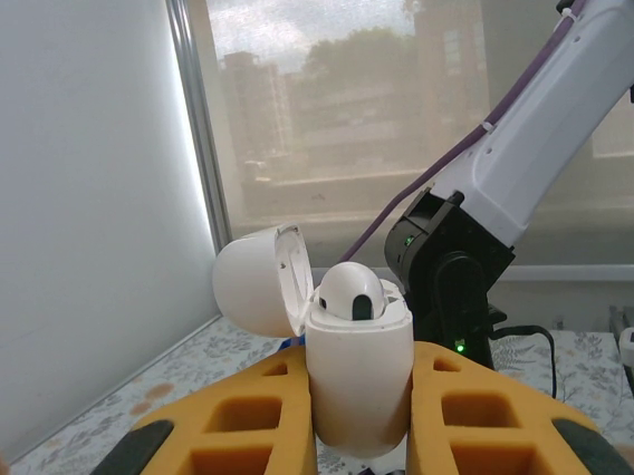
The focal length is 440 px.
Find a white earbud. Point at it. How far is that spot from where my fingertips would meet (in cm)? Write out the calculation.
Where the fingertips would meet: pixel (361, 371), depth ≈ 9.3 cm
White earbud: pixel (351, 296), depth ≈ 8.0 cm
Ahead = object depth − fingertip depth = 8.0 − 9.3 = -1.3 cm
Right of the fingertips ≈ -0.2 cm
Down from the fingertips ≈ -1.9 cm
Distance = √(ahead² + right² + down²) = √((-1.3)² + (-0.2)² + (-1.9)²) = 2.3 cm
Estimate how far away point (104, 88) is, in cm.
73.5
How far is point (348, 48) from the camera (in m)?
0.805
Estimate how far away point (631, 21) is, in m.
0.275
